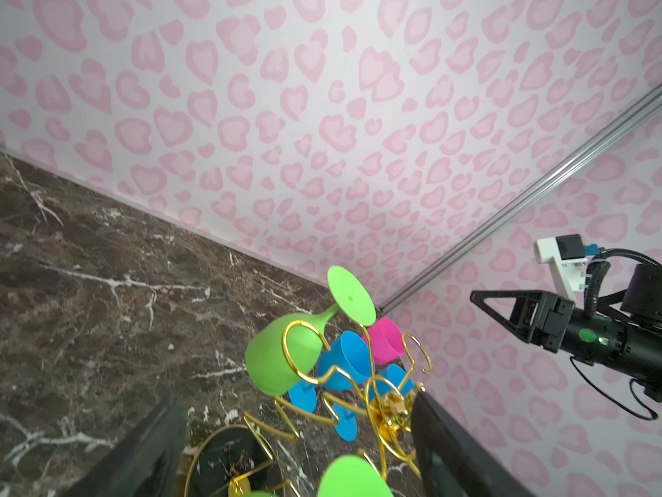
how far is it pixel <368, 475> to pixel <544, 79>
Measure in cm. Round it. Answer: 85 cm.
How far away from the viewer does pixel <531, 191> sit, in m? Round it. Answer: 0.90 m.
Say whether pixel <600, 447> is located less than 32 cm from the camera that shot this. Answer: No.
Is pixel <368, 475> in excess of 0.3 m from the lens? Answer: No.
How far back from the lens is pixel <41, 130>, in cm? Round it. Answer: 45 cm.
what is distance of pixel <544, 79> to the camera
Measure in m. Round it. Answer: 0.70 m.
